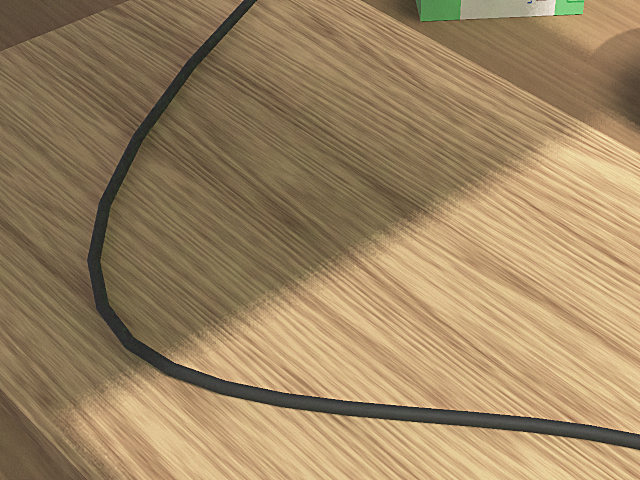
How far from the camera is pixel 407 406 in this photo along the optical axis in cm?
41.5

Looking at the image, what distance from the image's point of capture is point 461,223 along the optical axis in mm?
490

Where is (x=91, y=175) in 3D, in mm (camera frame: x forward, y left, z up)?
(515, 83, 23)

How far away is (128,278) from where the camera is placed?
0.469 metres

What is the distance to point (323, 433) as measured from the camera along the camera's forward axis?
0.413 m

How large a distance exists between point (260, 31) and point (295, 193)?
0.115m

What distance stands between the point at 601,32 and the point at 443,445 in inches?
10.32

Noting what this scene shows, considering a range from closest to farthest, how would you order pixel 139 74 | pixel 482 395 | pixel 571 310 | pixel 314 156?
pixel 482 395 < pixel 571 310 < pixel 314 156 < pixel 139 74

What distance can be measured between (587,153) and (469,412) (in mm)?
147

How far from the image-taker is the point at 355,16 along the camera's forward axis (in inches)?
23.73

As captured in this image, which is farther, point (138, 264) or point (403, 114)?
point (403, 114)

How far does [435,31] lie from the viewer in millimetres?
610

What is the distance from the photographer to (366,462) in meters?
0.404

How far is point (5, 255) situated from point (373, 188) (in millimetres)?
131

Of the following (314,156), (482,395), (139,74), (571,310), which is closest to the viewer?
(482,395)

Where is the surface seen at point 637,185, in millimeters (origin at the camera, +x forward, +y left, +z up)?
(505, -113, 19)

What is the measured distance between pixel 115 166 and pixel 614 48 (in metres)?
0.220

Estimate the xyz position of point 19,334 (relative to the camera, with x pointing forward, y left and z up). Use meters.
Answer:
(0.448, 0.095, -0.030)

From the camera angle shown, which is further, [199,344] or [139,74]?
[139,74]

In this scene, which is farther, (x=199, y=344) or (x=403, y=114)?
(x=403, y=114)

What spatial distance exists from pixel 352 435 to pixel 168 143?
6.48 inches

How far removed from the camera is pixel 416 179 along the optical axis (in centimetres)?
51.0

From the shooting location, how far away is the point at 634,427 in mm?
413
